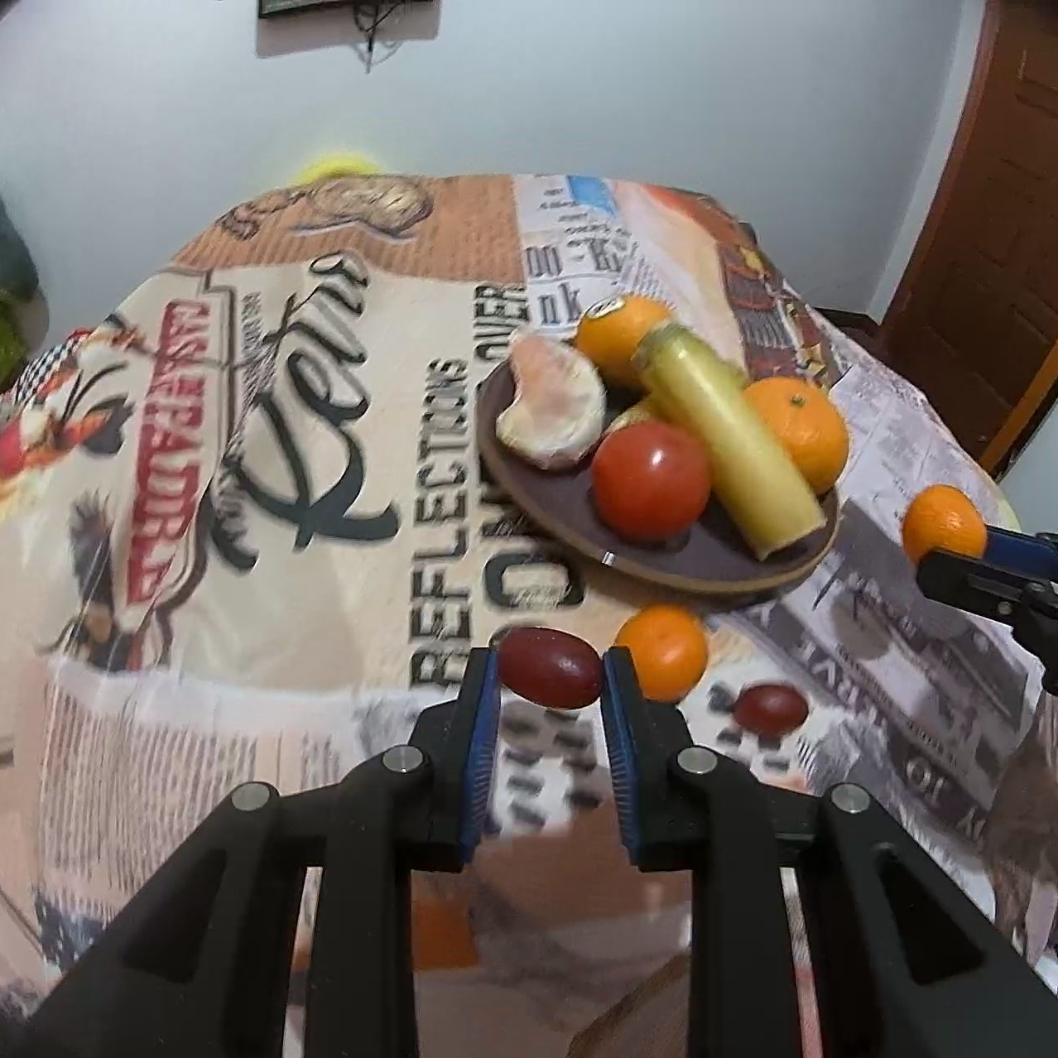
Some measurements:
In the photo, does the brown plate at pixel [684, 564] lie right or left of the printed newspaper-pattern cloth at pixel [303, 463]?
Answer: right
Is the tomato at pixel [652, 483] too wide for fingers limited to a 11 cm opening?
Answer: No
From the yellow-green stalk at pixel [727, 435] to the printed newspaper-pattern cloth at pixel [303, 463]: what is the 3D move in camera-relative left/right, up/down and forward/back? Report lengths in cm. Use signs: + is right and up and forward.
Answer: (-19, -1, 2)
From where the camera sits, is the dark red grape at pixel [550, 666] closer or farther than the printed newspaper-pattern cloth at pixel [303, 463]?
Answer: closer
Moving the printed newspaper-pattern cloth at pixel [303, 463] horizontally to reach the dark red grape at pixel [550, 666]: right or left?
Answer: right
The printed newspaper-pattern cloth at pixel [303, 463] is the destination. Which way should the tomato at pixel [652, 483] be pushed: left or right?
Answer: left
Destination is the brown plate at pixel [684, 564]. Moving the dark red grape at pixel [550, 666] there: closer to the camera or farther from the camera?
Answer: farther
which direction in depth does the dark red grape at pixel [550, 666] travel to get to the tomato at pixel [652, 483]: farther from the camera or closer to it?
Answer: farther
